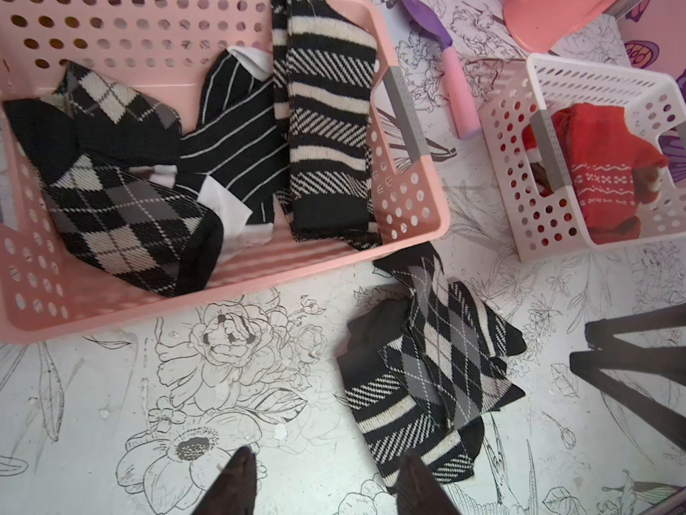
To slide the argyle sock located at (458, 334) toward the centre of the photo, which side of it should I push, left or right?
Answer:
right
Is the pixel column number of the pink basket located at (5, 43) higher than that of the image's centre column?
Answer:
no
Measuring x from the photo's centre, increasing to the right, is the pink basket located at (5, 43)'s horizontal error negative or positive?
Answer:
negative
